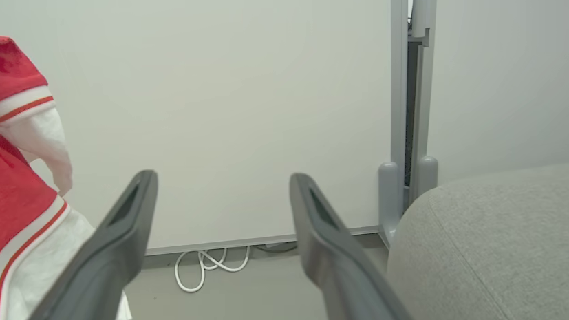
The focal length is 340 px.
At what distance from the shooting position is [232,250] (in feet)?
2.957

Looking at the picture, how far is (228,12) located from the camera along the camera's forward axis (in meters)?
0.613

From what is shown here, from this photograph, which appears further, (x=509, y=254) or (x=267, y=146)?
(x=267, y=146)

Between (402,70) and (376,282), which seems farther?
(402,70)

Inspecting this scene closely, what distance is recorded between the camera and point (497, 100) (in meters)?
0.719

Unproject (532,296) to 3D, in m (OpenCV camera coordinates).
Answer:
(0.194, 0.108, 0.289)

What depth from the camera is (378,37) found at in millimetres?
655

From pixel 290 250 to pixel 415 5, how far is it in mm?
607

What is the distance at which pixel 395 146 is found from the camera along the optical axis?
2.459ft

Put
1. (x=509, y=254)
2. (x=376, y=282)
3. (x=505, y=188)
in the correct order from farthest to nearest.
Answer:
(x=505, y=188)
(x=509, y=254)
(x=376, y=282)

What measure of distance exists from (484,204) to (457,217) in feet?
0.108

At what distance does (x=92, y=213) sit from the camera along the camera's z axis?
0.755 m

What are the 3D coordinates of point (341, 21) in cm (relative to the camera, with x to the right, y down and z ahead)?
(10.1, -25.1, 63.8)

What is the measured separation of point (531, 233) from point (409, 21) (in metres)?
0.445

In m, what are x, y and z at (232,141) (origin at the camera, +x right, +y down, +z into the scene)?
(-0.112, -0.040, 0.713)

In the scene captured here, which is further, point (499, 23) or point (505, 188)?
point (499, 23)

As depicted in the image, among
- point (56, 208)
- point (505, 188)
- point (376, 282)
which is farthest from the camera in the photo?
point (505, 188)

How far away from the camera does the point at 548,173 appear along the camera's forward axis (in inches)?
17.71

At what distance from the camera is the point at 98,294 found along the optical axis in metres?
0.064

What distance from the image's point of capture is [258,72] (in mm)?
660

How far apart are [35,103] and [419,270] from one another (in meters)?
0.410

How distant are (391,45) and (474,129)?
0.821 ft

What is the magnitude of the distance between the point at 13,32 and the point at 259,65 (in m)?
0.495
